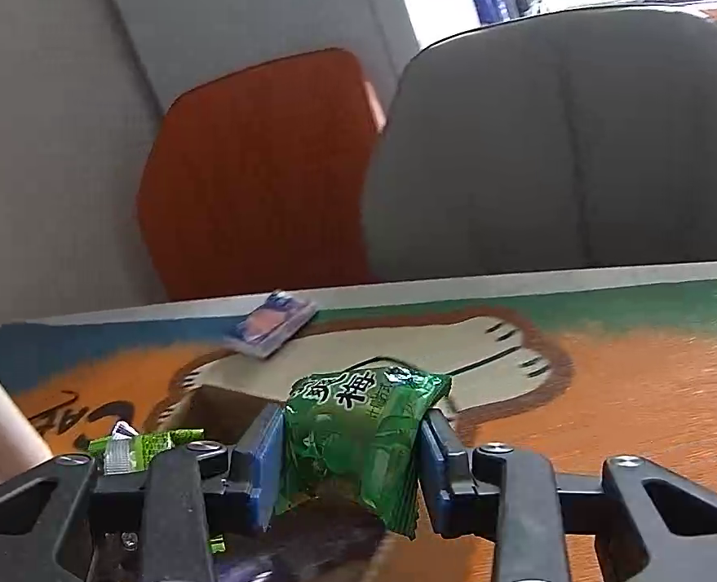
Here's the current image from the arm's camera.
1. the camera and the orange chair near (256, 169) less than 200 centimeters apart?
yes
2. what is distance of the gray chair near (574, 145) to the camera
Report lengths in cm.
61.5
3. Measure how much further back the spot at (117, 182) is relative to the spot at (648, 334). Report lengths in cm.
64.1
